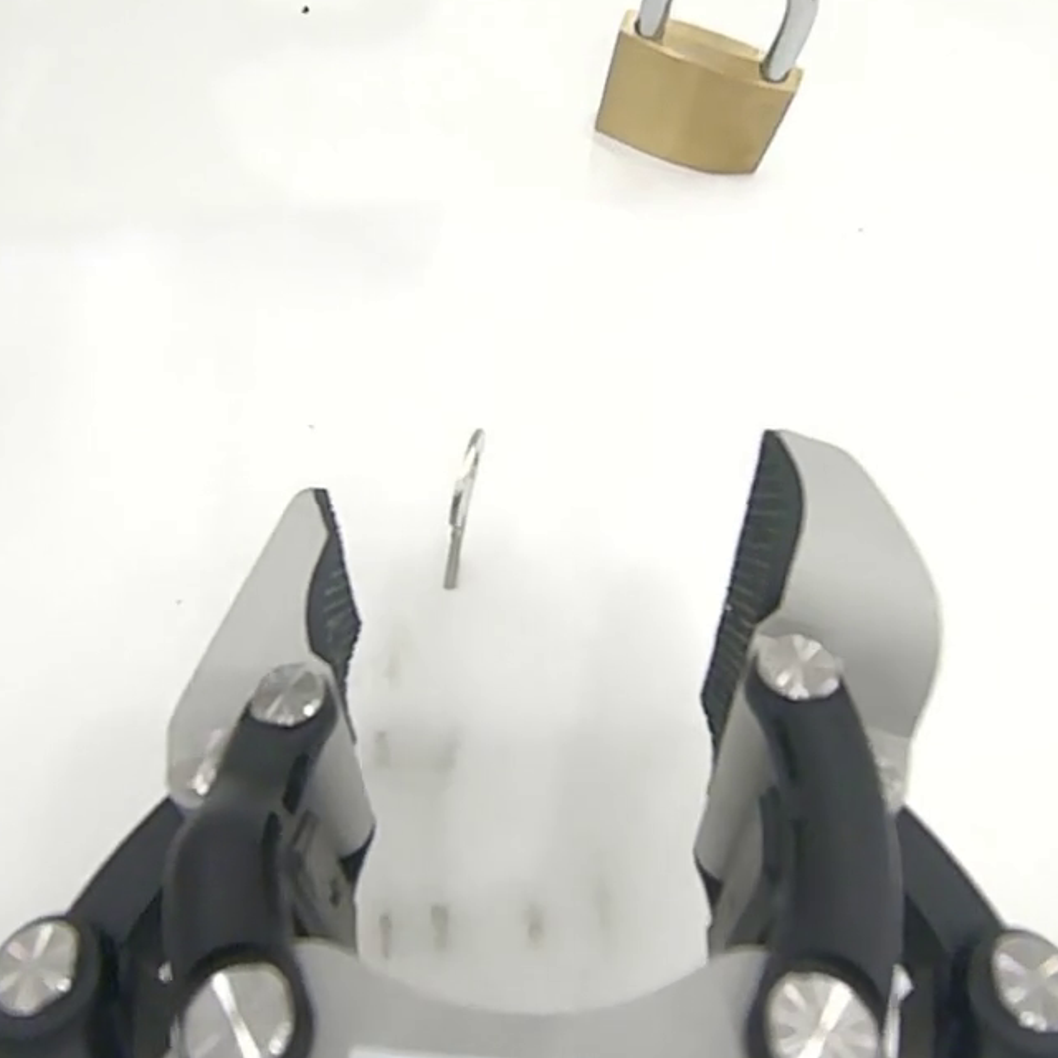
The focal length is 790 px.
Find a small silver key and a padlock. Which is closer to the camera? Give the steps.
Small silver key: at (460, 500), depth ≈ 17.1 cm
Padlock: at (700, 88), depth ≈ 19.1 cm
Depths: 17.1 < 19.1
Closer: small silver key
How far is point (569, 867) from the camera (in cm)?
15.1
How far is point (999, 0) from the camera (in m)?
0.240
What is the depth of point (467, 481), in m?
0.173
